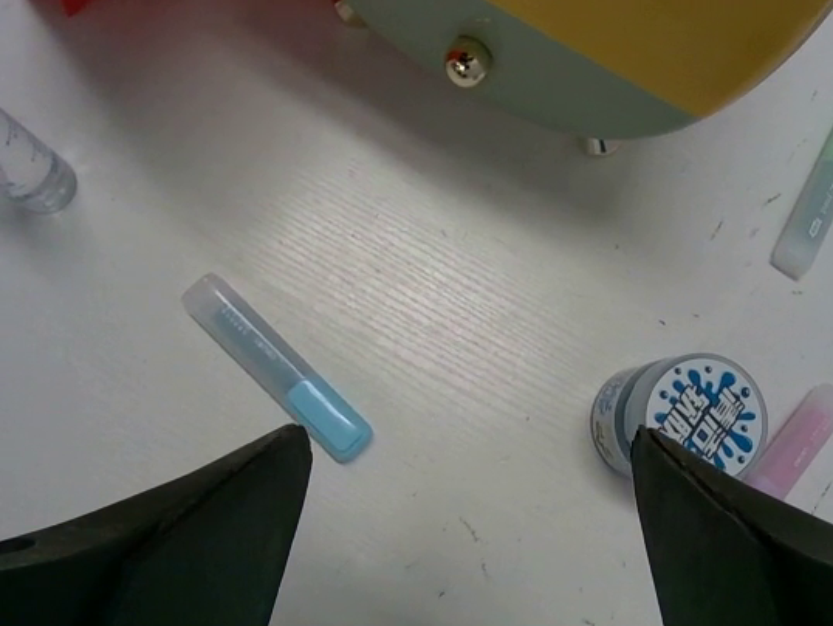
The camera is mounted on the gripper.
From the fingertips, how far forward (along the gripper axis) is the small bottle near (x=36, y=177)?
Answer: Estimated 6.6in.
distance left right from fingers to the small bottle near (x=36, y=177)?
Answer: My estimate is 8.4in to the left.
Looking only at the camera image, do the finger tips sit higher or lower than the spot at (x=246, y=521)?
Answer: In the camera image, the finger tips appear higher than the spot at (x=246, y=521).
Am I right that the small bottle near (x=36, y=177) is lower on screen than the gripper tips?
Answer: No.
